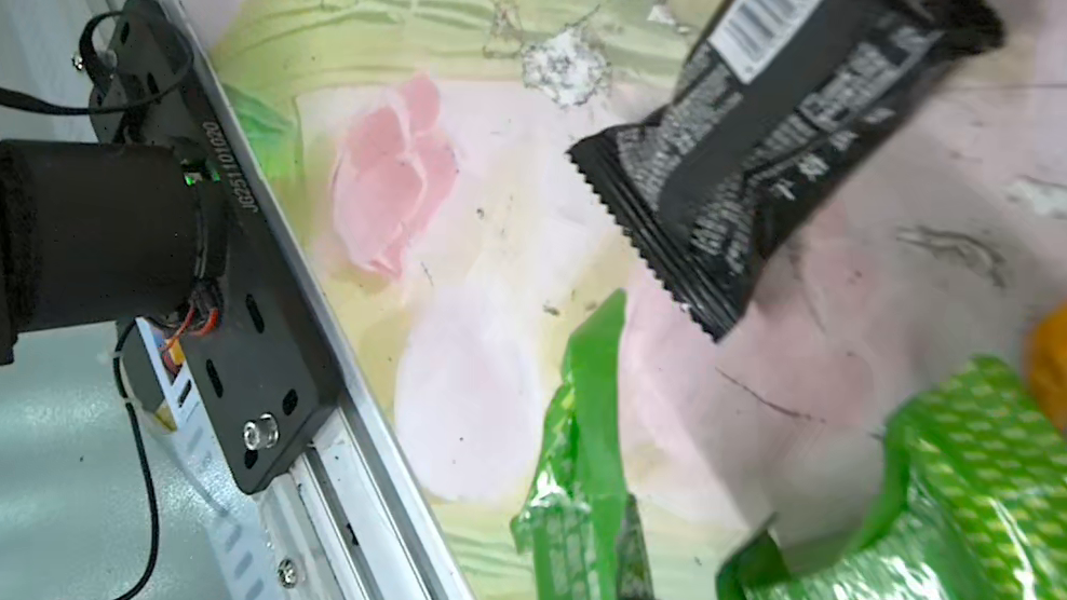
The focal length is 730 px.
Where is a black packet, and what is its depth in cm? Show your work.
Position in the image: (832, 39)
Edge pixels: (710, 25), (857, 163)
Size in pixels = √((857 - 710)² + (163 - 25)²) = 202 px
True size ≈ 3.9 cm
Depth = focal length × true size / size in pixels = 730 × 3.9 / 202 = 14.1 cm
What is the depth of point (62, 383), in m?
0.392
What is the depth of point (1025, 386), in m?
0.133
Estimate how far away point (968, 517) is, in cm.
12.9
